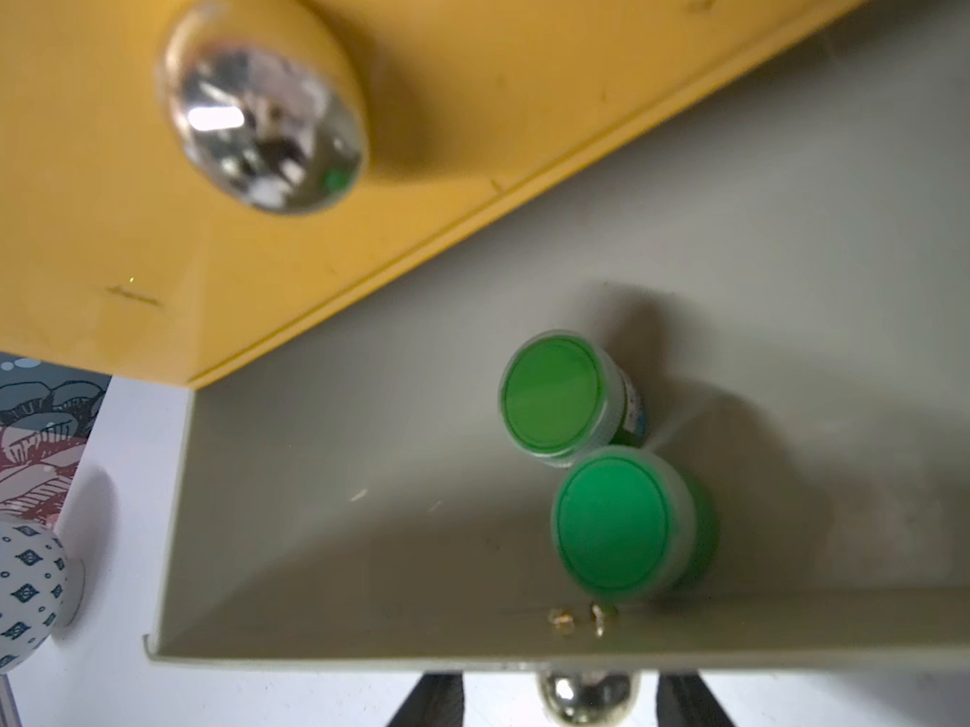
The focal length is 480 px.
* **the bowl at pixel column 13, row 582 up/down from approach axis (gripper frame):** 0.154 meters down
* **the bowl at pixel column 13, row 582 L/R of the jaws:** left
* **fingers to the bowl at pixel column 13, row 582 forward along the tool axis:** 0.175 meters
